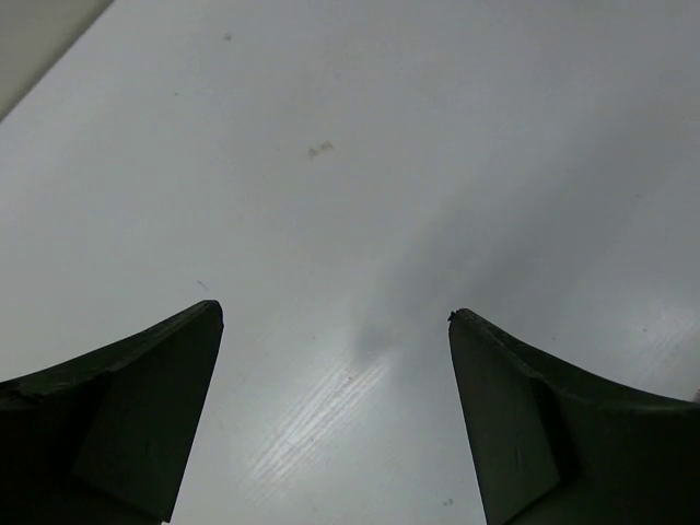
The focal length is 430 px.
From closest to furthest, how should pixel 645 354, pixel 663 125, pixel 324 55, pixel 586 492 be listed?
pixel 586 492 → pixel 645 354 → pixel 663 125 → pixel 324 55

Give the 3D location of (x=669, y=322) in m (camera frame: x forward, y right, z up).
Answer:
(0.352, 0.265, -0.046)

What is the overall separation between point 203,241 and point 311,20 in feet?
0.829

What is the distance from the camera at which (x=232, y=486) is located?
1.263 ft

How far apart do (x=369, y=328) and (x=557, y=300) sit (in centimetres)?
16.4

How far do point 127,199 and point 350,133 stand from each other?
0.240 m

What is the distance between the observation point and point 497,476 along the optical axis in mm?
101

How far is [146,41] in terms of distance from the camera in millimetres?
467

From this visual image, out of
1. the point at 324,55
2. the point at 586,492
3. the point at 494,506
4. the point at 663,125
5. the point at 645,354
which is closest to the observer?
the point at 586,492

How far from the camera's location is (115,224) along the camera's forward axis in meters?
0.440

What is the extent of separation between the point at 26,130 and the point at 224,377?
359 mm

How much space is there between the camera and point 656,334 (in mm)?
352

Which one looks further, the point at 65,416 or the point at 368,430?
the point at 368,430

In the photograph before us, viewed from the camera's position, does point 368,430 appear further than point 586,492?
Yes

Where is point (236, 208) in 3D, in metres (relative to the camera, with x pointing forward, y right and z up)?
(0.423, -0.111, 0.057)

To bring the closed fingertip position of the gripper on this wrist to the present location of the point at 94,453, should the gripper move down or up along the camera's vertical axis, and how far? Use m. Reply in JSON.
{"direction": "down", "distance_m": 0.018}

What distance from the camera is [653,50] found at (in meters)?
0.386

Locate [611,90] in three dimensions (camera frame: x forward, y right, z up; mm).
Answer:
(386, 238, 160)

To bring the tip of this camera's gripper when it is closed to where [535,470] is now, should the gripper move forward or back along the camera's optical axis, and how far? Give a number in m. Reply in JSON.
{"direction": "back", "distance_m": 0.069}

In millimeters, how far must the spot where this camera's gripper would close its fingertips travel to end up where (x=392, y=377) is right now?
246

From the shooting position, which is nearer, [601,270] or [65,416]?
[65,416]

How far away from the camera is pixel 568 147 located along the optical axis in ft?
1.261

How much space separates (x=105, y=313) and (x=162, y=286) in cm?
6.6

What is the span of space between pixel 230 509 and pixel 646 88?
1.746 ft

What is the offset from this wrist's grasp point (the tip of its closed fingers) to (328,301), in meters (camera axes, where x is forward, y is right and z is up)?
(0.247, -0.014, -0.015)

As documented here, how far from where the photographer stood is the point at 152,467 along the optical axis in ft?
0.334

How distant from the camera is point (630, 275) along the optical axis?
36.1cm
